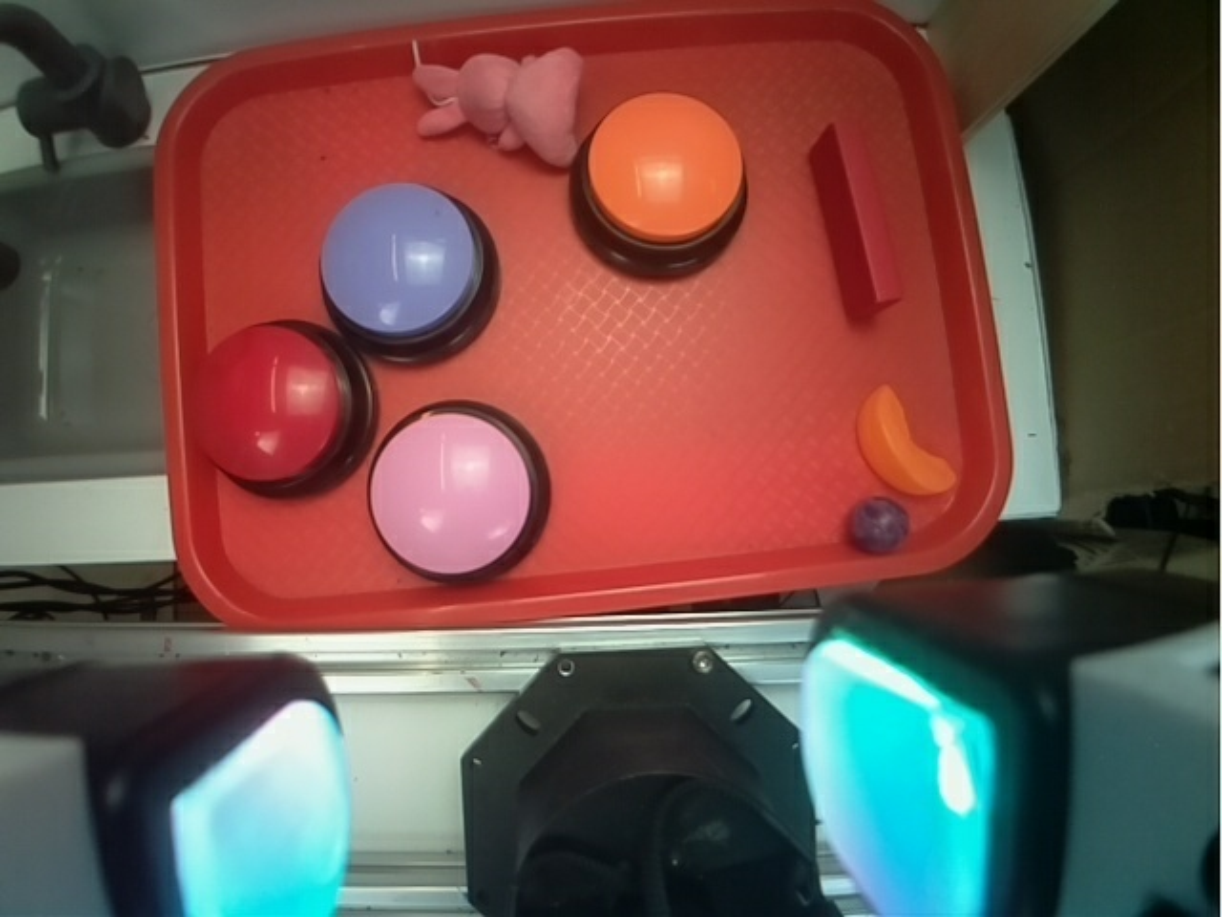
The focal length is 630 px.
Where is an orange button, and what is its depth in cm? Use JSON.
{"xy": [663, 176], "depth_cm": 28.2}
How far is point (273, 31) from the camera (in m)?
0.315
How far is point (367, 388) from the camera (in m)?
0.303
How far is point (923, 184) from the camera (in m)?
0.314
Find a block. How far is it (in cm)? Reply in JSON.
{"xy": [852, 218], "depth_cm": 29.4}
